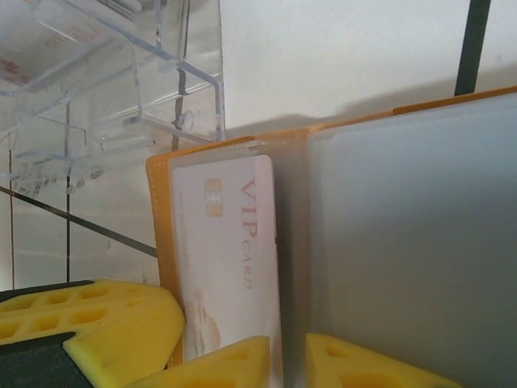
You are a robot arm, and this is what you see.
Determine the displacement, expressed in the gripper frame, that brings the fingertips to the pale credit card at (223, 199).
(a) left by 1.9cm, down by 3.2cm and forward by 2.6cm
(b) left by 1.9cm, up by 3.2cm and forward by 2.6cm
b
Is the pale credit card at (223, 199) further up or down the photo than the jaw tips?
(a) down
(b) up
b
